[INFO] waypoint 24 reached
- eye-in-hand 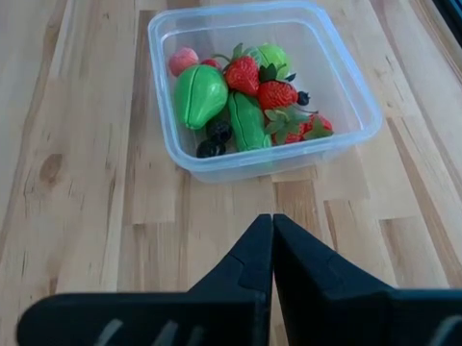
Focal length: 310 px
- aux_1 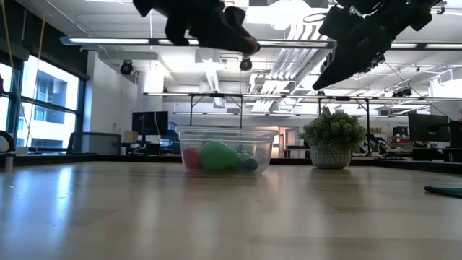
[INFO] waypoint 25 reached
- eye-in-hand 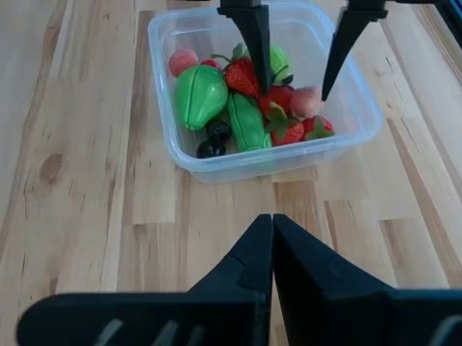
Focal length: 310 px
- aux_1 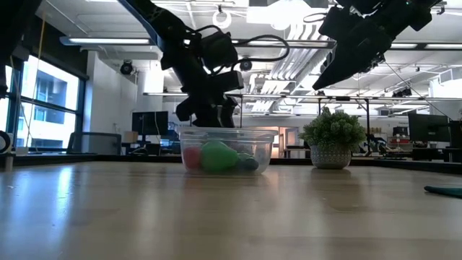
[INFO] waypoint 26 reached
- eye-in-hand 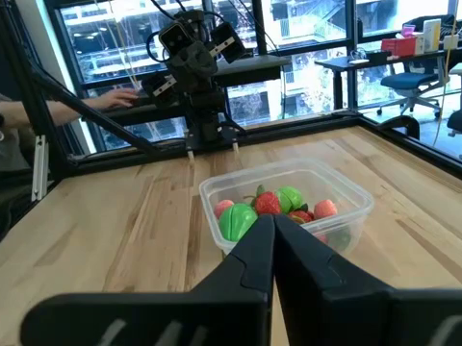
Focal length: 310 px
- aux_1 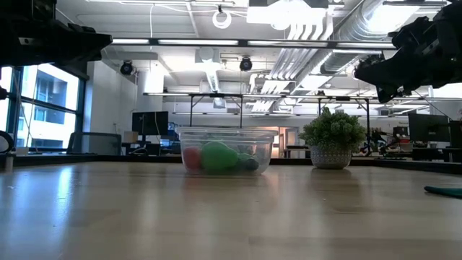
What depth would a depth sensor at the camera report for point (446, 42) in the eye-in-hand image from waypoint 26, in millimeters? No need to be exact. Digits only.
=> 2261
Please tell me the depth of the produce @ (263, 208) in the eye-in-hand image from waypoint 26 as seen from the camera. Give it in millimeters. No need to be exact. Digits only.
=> 383
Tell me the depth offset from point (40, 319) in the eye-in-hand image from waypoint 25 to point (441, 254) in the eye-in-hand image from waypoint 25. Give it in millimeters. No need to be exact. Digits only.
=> 227
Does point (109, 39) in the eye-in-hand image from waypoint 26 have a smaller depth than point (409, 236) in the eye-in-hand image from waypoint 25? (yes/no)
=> no
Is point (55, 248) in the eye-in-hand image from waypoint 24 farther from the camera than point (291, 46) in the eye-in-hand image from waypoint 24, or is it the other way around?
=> point (291, 46) in the eye-in-hand image from waypoint 24
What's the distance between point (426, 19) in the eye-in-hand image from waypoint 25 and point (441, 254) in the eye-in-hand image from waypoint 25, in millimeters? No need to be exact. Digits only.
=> 336
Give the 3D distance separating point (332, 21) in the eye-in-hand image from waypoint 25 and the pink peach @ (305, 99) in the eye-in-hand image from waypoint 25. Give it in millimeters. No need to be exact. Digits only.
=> 189
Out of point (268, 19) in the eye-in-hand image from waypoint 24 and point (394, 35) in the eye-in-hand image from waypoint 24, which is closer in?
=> point (268, 19) in the eye-in-hand image from waypoint 24
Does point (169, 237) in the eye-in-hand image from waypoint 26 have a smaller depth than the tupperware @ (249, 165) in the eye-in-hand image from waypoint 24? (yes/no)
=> no
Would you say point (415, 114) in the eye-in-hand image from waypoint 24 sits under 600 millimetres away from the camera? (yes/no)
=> yes
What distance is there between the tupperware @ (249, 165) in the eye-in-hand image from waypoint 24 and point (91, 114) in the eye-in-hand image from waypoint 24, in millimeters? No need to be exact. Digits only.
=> 177
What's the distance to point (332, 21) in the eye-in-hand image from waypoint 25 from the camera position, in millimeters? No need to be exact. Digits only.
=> 406
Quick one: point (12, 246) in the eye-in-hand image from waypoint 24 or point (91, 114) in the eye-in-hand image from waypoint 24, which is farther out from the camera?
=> point (91, 114) in the eye-in-hand image from waypoint 24
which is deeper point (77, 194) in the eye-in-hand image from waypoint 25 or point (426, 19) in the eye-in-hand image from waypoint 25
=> point (426, 19) in the eye-in-hand image from waypoint 25
